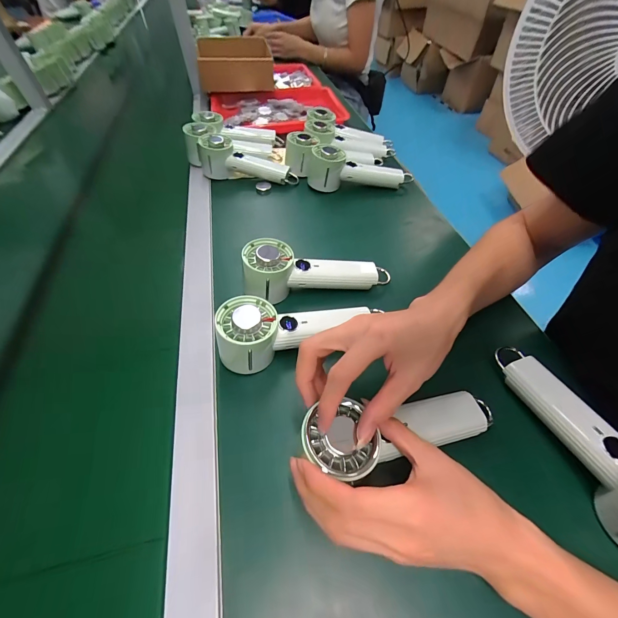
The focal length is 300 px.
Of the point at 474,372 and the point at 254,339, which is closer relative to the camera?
the point at 254,339

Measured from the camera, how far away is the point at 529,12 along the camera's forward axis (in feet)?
1.391

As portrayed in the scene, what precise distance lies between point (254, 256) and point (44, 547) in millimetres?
683

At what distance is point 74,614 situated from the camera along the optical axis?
301 millimetres

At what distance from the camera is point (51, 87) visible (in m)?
0.852

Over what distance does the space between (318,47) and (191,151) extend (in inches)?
35.46

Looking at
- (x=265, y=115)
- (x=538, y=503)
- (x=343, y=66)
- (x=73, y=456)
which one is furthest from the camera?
(x=343, y=66)

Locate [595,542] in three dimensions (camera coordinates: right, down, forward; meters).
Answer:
(0.241, 0.196, 0.253)

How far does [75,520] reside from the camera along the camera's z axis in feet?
1.953

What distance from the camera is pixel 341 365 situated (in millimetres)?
227

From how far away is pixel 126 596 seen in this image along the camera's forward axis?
1.057ft

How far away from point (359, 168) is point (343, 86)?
2.984ft

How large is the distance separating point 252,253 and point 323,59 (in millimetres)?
1276

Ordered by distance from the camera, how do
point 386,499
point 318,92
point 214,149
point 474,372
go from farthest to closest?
point 318,92 → point 214,149 → point 474,372 → point 386,499

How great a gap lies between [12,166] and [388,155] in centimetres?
96.0

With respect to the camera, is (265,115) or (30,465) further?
(265,115)

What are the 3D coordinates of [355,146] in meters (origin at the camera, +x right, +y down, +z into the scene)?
(0.097, -0.338, 0.628)

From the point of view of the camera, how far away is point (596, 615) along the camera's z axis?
0.181 m

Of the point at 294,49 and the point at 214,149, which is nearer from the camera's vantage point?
the point at 214,149

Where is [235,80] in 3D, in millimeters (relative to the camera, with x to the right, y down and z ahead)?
(-197, -613, 808)

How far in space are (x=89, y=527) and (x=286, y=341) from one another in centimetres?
63.9

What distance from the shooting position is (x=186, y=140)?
0.588 metres

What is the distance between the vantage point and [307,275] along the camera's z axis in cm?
37.9
